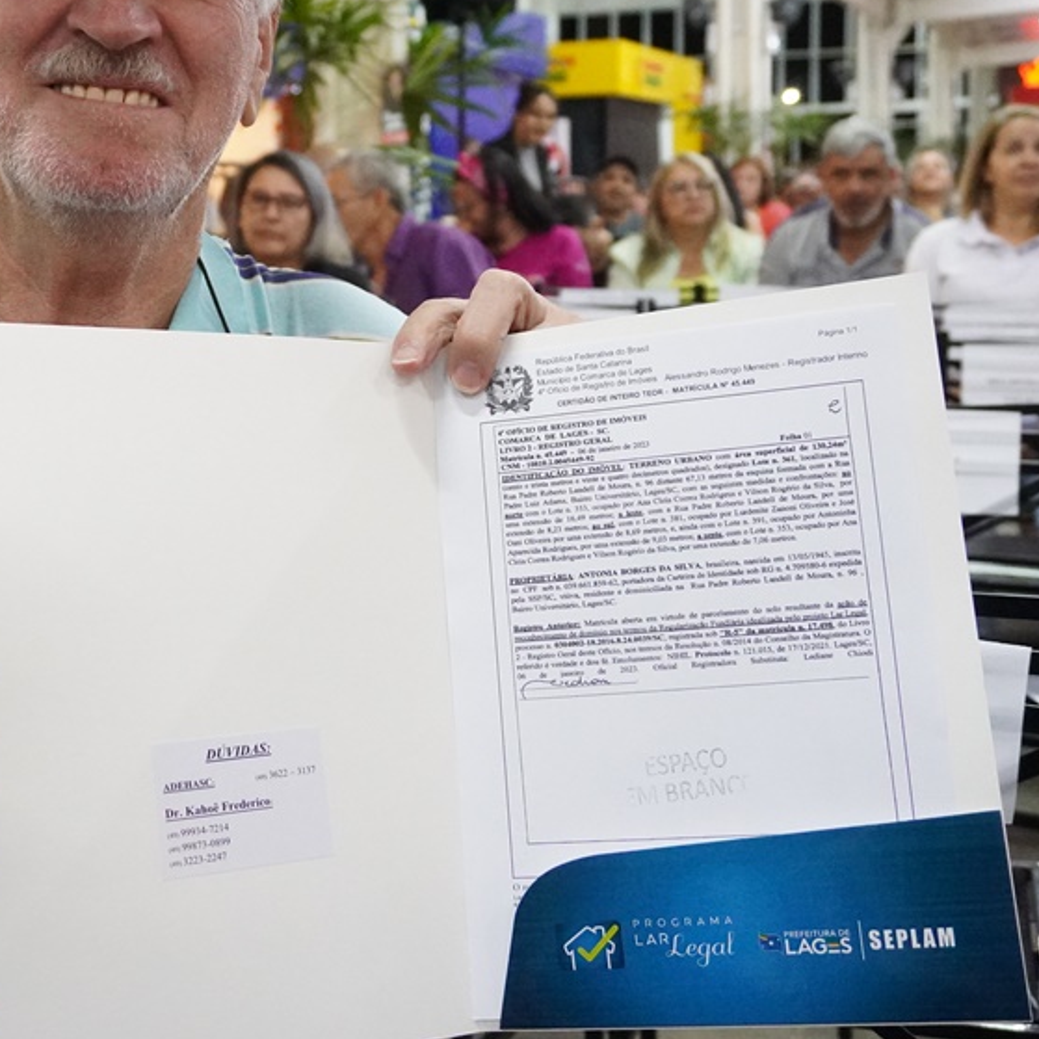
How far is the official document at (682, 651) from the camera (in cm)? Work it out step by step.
Opposite edges: (507, 350), (503, 1013)
Actual size ≈ 29.0 cm
Apparent size = √((507 − 503)² + (1013 − 350)²) = 663 px
Focal length ≈ 1700 px
Depth = focal length × actual size / apparent size = 1700 × 29.0 / 663 = 74.4 cm
